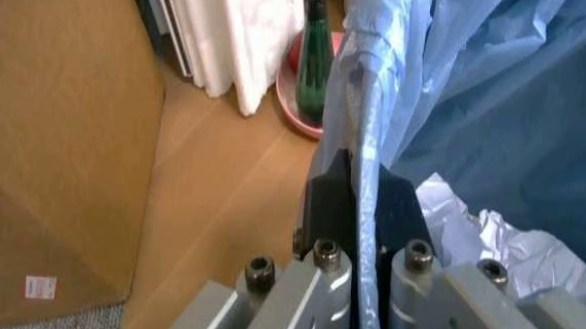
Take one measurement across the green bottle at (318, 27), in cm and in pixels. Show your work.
Physical span ≈ 4.4 cm
Edges: (304, 26), (330, 29)
Span in the image = √((330 - 304)² + (29 - 26)²) = 26 px
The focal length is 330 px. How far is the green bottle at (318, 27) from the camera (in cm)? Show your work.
Distance = focal length × physical span / span in the image = 330 × 4.4 / 26 = 55.8 cm
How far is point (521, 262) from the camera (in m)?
0.251
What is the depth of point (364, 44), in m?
0.109
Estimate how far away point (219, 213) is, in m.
0.569
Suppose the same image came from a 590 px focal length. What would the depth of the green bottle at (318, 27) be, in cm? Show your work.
Distance = focal length × physical span / span in the image = 590 × 4.4 / 26 = 99.8 cm
